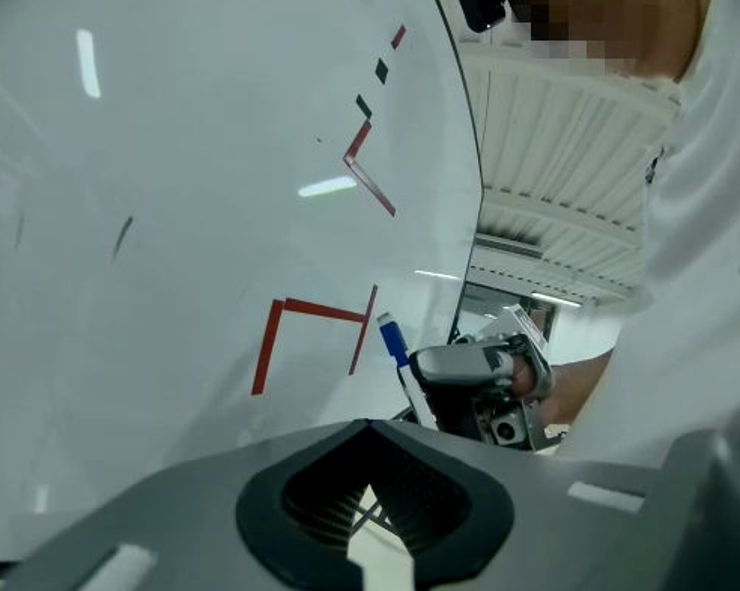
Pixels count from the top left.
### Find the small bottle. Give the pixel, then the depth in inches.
There isn't a small bottle in this view.

### distance from the spot at pixel (220, 151) to the spot at pixel (522, 265)? (in inches)
167.8 inches.

### Where in the image can you see a marker?
(394, 346)

### What distance is the spot at pixel (291, 315) from the camera at? (in inches)
7.3 inches.

